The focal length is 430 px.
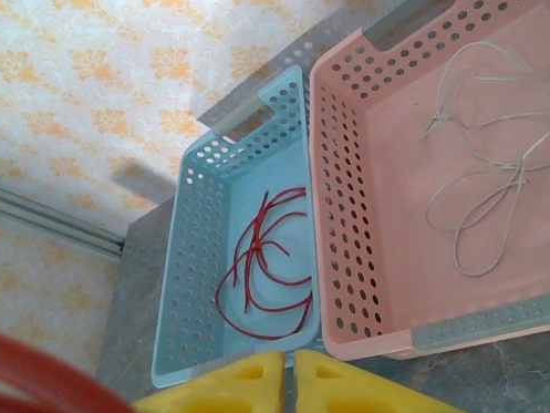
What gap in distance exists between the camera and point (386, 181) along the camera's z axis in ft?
1.343

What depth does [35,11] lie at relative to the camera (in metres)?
0.462

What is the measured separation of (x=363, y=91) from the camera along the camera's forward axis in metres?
0.450

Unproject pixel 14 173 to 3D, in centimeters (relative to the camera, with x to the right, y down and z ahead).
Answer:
(-41.2, -5.3, 69.6)

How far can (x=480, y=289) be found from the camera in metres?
0.304

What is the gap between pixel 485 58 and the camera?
38.2cm

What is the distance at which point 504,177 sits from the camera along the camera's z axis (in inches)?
12.79

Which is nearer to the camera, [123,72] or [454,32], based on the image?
[454,32]

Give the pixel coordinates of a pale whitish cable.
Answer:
(507, 167)

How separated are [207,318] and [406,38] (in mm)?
354

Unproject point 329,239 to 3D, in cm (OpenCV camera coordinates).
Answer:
(4.2, 2.6, 33.4)

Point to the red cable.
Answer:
[20, 384]

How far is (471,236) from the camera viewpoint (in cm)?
32.5

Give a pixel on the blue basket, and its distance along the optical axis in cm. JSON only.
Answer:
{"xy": [186, 256], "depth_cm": 49.9}

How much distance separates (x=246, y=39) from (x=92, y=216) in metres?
0.482

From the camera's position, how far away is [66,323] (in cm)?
75.0

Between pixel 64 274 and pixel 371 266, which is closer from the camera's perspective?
pixel 371 266

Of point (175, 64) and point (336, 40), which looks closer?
point (336, 40)

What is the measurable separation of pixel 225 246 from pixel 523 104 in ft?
1.180

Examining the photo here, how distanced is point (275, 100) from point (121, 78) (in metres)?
0.197
